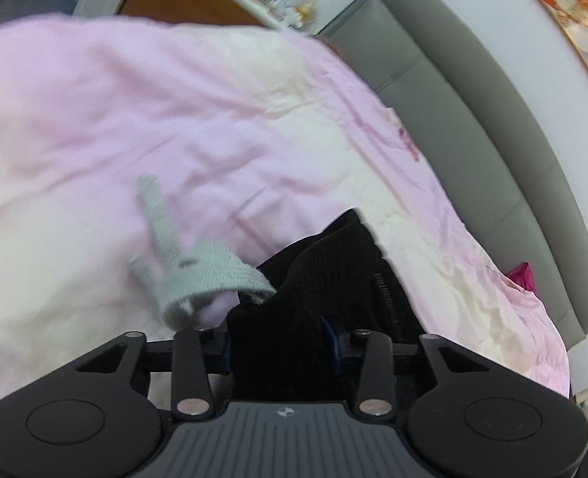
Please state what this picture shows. The picture shows a black gripper holding a dark piece of fabric with a pale grey tie over a pink and cream bed covering.
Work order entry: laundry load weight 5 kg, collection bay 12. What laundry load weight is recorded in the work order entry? The recorded laundry load weight is 5 kg.
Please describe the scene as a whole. A black gripper at the bottom of the view is closed around a bunched dark cloth, with a pale grey strip of fabric looped beside it. Beneath the cloth lies a bed covering in soft pink and cream tones. A grey padded panel, apparently a headboard, runs diagonally along the upper right.
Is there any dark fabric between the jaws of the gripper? Yes, dark fabric is held between the jaws.
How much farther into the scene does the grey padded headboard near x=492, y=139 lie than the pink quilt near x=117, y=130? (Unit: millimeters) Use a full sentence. From the viewpoint, the grey padded headboard near x=492, y=139 is farther than the pink quilt near x=117, y=130 by approximately 739 millimeters.
